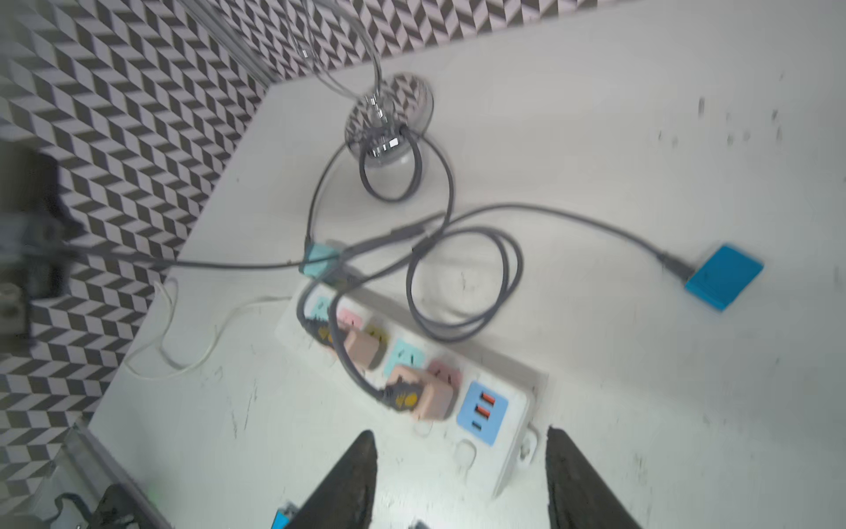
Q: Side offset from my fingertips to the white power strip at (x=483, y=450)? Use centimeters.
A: right by 2.9 centimeters
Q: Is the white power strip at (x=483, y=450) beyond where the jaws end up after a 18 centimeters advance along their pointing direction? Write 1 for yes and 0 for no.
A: 0
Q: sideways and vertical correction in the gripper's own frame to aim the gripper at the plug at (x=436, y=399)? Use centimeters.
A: left by 0.5 centimeters, down by 8.6 centimeters
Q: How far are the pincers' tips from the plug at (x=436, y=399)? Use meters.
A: roughly 0.128 meters
